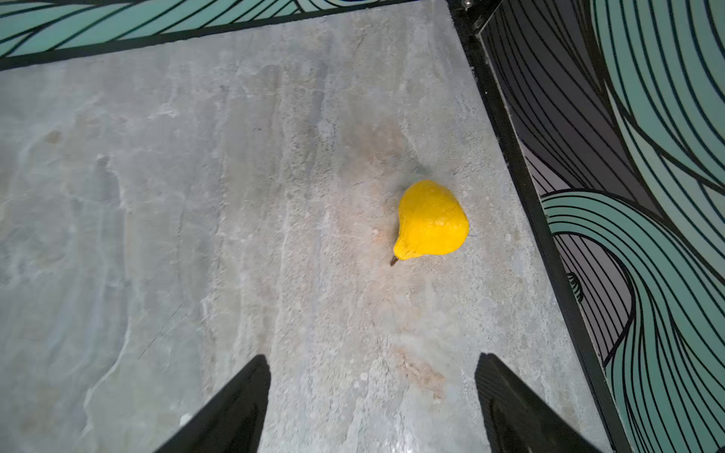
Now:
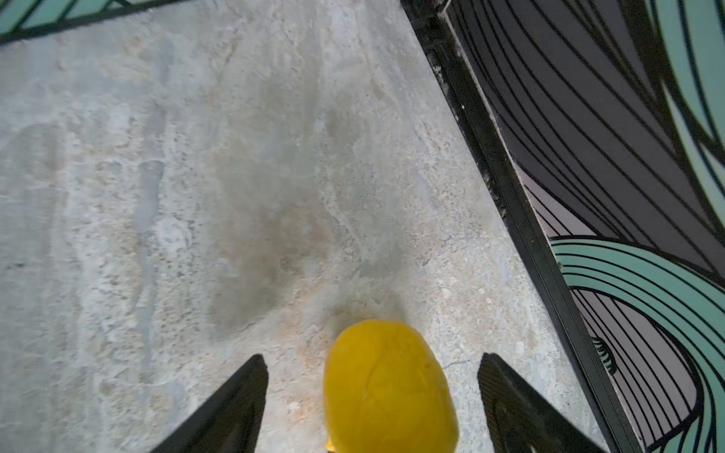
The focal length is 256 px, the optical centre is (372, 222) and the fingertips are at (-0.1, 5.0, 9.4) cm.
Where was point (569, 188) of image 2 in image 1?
[554, 155]
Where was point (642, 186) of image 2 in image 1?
[596, 148]
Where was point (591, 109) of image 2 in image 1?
[567, 97]
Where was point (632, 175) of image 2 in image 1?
[590, 141]
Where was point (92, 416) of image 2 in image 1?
[282, 207]
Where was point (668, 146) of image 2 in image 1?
[608, 119]
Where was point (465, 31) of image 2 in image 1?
[491, 46]
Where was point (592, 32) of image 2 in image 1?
[567, 49]
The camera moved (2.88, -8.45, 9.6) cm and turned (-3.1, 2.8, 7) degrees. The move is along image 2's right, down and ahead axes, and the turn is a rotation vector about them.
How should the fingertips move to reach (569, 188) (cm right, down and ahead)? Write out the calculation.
Match in image 1: (554, 155)
Lens distortion: small
Without the rotation = (554, 155) rotated by (3.1, -2.8, -7) degrees = (529, 122)
Parallax in y = 122 − 188 = -66 px
Pixels from centre = 122 − 222 = -100 px
Depth = (focal length × move down − pixels from centre × move ahead) / parallax = (256 × (-8.45) − (-100) × 9.6) / (-66) = (-2163.2 − (-960)) / (-66) = -1203.2 / (-66) = 18.2 cm
Right of the camera = (x − centre x) × depth / focal length = (569 − 372) × 18.2 / 256 = 14.0 cm
Down from the camera = (y − centre y) × depth / focal length = (188 − 222) × 18.2 / 256 = -2.4 cm
Offset = (right, down, depth) − fingertips = (14.0, -2.4, 18.2) − (-0.1, 5.0, 9.4) = (14.1, -7.4, 8.8) cm
Between the fingers? no
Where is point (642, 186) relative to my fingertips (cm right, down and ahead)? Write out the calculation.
Match in image 1: (596, 148)
Lens distortion: small, but non-square pixels can throw off triangulation
Depth by eye ≈ 15.2 cm
Right of the camera ≈ 16.1 cm
Down from the camera ≈ -2.0 cm
Offset = (right, down, depth) − fingertips = (16.1, -2.0, 15.2) − (-0.1, 5.0, 9.4) = (16.2, -7.0, 5.8) cm
Between the fingers? no
